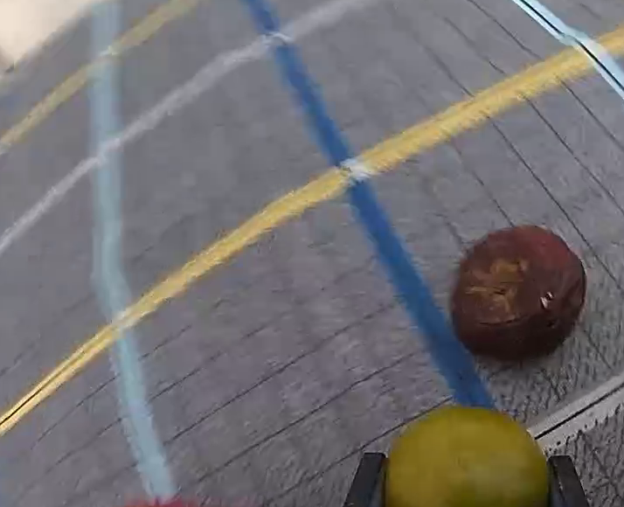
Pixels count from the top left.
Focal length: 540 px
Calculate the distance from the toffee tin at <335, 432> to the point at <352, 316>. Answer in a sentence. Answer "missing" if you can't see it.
missing
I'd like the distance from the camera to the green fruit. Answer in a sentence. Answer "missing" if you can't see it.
Its depth is about 94 mm.
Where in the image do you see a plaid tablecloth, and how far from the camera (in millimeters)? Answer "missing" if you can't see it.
<550, 106>, 173 mm
